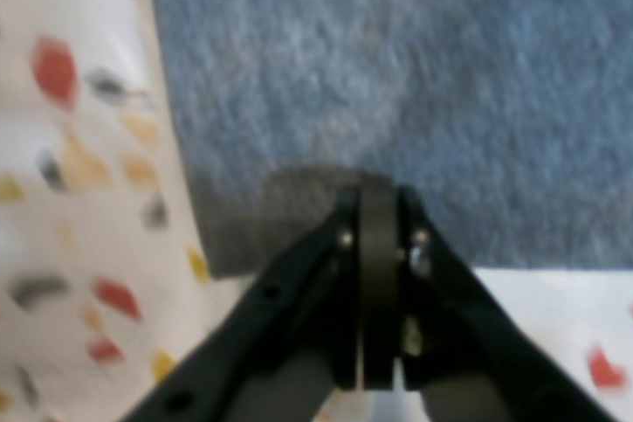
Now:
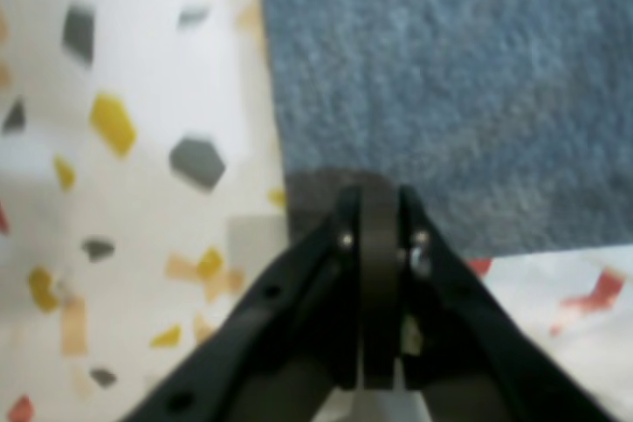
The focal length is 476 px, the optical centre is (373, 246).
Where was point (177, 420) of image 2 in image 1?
on the gripper
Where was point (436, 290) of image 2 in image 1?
on the gripper
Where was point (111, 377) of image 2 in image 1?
out of view
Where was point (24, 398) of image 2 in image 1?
out of view
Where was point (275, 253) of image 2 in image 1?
hidden
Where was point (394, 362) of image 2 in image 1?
on the gripper
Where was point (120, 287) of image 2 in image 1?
hidden
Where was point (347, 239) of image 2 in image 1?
on the gripper
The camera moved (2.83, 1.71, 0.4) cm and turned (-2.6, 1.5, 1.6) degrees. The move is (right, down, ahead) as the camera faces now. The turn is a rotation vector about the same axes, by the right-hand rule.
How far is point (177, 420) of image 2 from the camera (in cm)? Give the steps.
Match in image 1: it moves with the camera, so can't triangulate
Estimated depth ≈ 6.0 cm
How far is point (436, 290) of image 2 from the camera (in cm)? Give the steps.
Match in image 1: it moves with the camera, so can't triangulate
Estimated depth ≈ 8.7 cm
